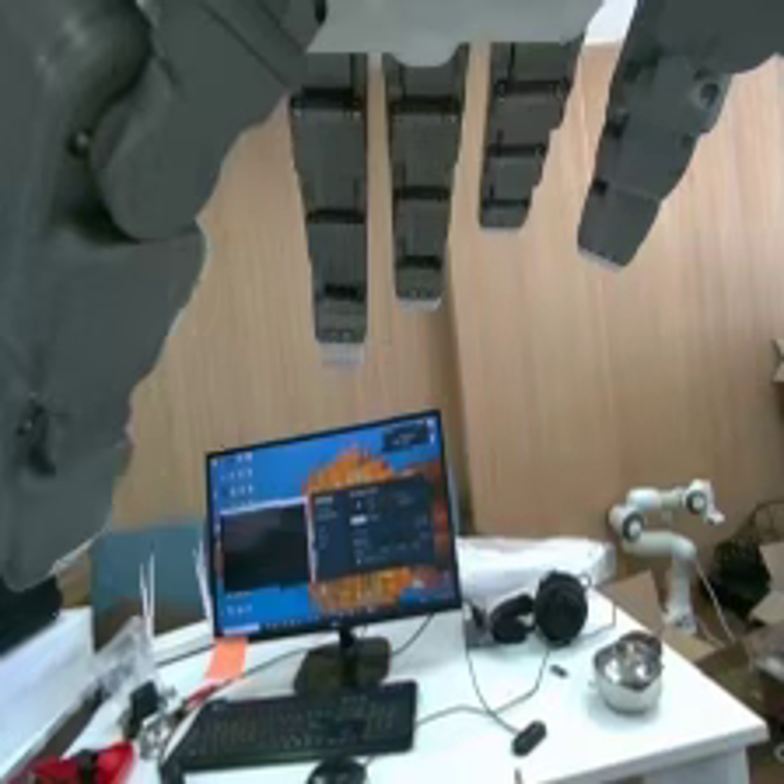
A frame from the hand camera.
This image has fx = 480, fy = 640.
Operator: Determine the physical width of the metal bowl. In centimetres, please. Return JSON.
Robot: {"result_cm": 9.9}
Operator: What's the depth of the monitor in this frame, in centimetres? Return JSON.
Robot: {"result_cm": 105.0}
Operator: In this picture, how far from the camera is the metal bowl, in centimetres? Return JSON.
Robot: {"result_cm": 78.7}
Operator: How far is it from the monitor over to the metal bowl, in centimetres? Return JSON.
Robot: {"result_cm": 60.1}
